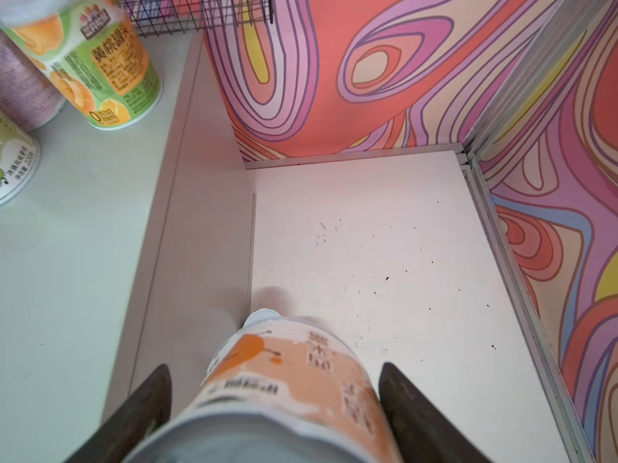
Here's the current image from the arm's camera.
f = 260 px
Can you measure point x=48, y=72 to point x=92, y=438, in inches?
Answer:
8.8 in.
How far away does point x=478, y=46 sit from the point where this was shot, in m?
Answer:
0.477 m.
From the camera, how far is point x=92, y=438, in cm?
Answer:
5.6 cm.
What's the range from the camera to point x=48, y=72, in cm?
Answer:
15.5 cm.
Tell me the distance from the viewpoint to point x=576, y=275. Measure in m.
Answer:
0.466 m.
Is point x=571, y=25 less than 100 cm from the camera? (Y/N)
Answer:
Y.
